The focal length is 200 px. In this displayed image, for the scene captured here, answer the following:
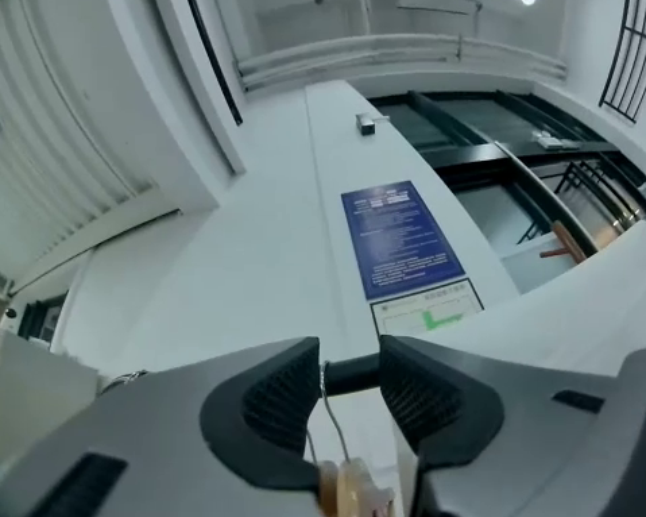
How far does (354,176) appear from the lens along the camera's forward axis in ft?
2.820

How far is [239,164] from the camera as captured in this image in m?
1.105

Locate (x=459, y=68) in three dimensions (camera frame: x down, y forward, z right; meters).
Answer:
(-2.968, 1.956, 2.067)

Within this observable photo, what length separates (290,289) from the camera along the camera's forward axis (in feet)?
2.077

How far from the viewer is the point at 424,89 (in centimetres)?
221.8

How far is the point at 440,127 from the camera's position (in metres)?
1.830

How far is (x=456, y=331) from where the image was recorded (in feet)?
1.458

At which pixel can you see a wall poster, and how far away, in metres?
(402, 238), 0.627 metres

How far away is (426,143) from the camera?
5.795ft

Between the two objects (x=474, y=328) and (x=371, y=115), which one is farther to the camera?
(x=371, y=115)

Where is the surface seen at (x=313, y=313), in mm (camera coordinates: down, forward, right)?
(156, 574, -28)

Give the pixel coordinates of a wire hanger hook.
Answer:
[328,416]

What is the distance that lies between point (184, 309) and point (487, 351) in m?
0.961

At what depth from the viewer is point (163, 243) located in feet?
3.118

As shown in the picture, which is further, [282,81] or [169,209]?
[282,81]

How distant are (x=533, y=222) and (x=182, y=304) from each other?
2065 mm

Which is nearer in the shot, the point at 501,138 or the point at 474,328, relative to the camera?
the point at 474,328

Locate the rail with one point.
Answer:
(351, 373)

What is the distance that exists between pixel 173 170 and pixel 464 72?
3.887 m

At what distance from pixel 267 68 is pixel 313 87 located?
2.504 ft
